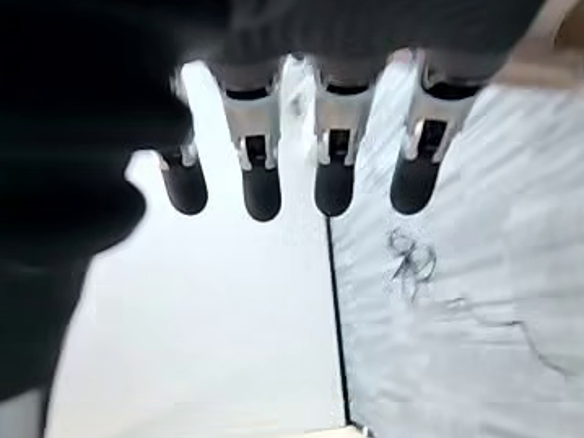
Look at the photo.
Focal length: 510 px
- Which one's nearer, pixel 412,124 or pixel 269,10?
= pixel 269,10
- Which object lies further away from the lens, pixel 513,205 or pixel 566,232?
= pixel 513,205
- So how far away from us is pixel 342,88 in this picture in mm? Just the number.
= 127
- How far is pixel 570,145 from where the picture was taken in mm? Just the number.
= 1167
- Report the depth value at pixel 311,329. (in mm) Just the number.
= 2629
